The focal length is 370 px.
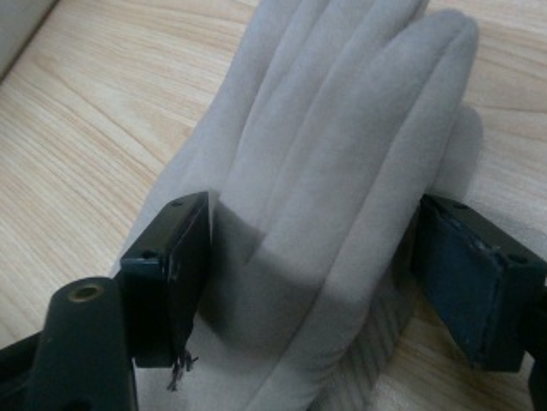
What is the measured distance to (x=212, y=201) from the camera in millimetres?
113

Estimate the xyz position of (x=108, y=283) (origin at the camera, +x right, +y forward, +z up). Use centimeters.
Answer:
(-3.0, 6.7, -1.4)

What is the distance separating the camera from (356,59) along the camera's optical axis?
9.6cm

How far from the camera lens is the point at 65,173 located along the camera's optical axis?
0.549ft

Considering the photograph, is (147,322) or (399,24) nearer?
(147,322)

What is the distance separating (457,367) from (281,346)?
1.97 inches

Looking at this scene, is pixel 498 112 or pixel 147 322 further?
pixel 498 112

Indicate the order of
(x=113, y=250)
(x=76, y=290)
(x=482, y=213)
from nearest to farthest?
1. (x=76, y=290)
2. (x=482, y=213)
3. (x=113, y=250)

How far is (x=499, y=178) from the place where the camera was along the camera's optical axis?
0.109 meters

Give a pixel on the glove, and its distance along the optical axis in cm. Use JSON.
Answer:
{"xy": [342, 129], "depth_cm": 8.9}

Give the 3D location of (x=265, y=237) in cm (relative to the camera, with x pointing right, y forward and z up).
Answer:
(-0.2, 9.4, -0.8)

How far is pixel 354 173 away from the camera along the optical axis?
87mm

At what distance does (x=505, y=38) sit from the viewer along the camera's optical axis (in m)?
0.120

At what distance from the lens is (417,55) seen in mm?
86

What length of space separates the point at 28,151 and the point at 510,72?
0.205 m

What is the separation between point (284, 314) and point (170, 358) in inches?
1.09

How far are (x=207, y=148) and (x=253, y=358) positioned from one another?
2.73 inches

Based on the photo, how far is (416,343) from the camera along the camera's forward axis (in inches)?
4.07
